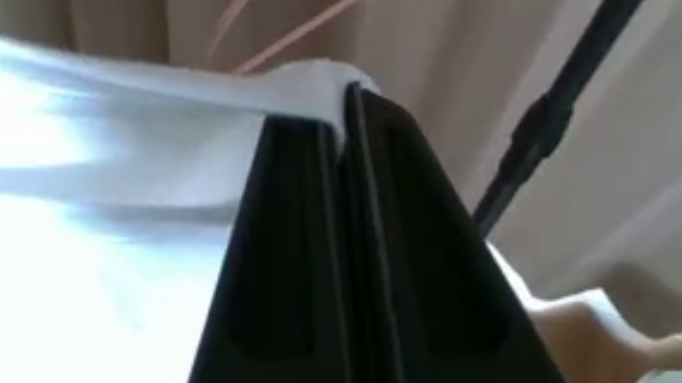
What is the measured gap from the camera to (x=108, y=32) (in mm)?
1125

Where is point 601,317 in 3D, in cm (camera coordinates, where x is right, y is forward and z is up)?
(45.1, 141.1, -21.8)

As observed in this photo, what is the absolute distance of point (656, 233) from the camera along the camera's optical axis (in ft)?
3.726

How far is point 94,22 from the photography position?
1106 mm

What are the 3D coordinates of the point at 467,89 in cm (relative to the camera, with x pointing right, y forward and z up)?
(15.8, 99.6, 13.0)

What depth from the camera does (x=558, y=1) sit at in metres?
0.774

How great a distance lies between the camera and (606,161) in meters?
1.052

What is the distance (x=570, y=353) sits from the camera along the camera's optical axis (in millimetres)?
1376

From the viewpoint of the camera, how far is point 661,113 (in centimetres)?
92.8

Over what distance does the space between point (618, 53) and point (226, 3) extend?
46.9 cm

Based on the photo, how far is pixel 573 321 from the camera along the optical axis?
140.3 centimetres

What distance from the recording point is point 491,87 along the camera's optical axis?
949 mm

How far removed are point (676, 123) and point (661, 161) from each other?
0.066 metres

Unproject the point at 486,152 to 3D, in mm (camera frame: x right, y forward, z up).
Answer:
(189, 1040, 53)
